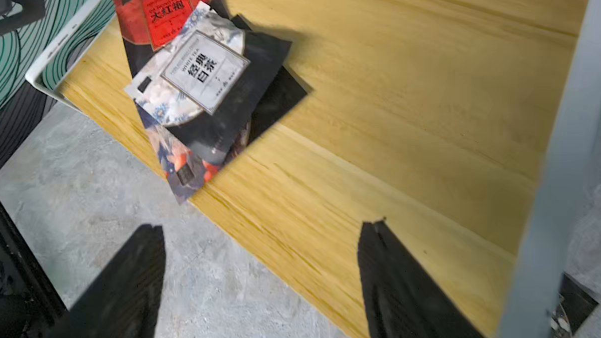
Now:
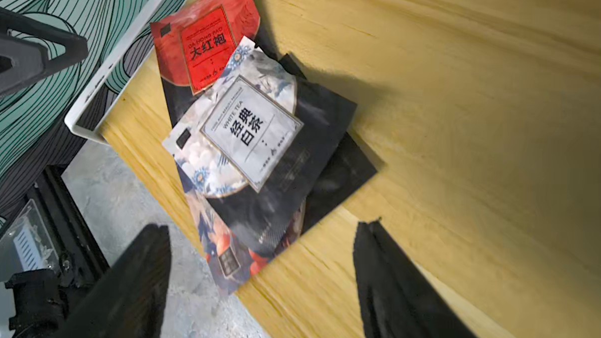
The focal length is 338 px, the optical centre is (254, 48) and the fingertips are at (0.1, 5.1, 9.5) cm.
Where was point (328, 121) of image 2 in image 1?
[270, 58]
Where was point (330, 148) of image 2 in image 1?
[270, 77]
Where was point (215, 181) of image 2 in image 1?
[174, 113]
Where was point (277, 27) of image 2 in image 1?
out of view
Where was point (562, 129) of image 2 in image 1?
[438, 55]
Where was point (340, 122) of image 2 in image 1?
[278, 57]
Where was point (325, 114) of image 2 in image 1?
[267, 52]
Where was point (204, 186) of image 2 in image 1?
[164, 118]
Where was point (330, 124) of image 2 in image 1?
[271, 59]
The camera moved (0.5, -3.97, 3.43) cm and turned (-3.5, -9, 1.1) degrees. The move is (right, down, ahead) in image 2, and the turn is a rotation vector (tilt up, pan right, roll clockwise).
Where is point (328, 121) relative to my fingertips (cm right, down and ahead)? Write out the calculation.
Match in image 1: (270, 58)
Lens distortion: small
Corrected for the turn = (270, 58) rotated by (3.5, 9, -1.1) degrees = (324, 36)
Parallax in y = 36 - 121 = -85 px
Pixels from centre = 36 - 48 = -12 px
Depth = (focal length * move down - pixels from centre * move ahead) / parallax = (338 * (-3.97) - (-12) * 3.43) / (-85) = (-1341.86 - (-41.16)) / (-85) = -1300.7 / (-85) = 15.3 cm
Right of the camera: about 3.3 cm
Down from the camera: about 3.1 cm
From the fingertips = (right, down, depth) - fingertips = (3.3, 3.1, 15.3) - (0.1, 5.1, 9.5) = (3.2, -2.0, 5.8) cm
Is that point where the fingertips would close? no
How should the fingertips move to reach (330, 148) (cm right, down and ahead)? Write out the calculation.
Match in image 1: (270, 77)
Lens distortion: small
Corrected for the turn = (270, 77) rotated by (3.5, 9, -1.1) degrees = (324, 56)
Parallax in y = 56 - 148 = -92 px
Pixels from centre = 56 - 48 = 8 px
Depth = (focal length * move down - pixels from centre * move ahead) / parallax = (338 * (-3.97) - 8 * 3.43) / (-92) = (-1341.86 - 27.44) / (-92) = -1369.3 / (-92) = 14.9 cm
Right of the camera: about 3.3 cm
Down from the camera: about 4.1 cm
From the fingertips = (right, down, depth) - fingertips = (3.3, 4.1, 14.9) - (0.1, 5.1, 9.5) = (3.2, -1.0, 5.4) cm
Is that point where the fingertips would close? no
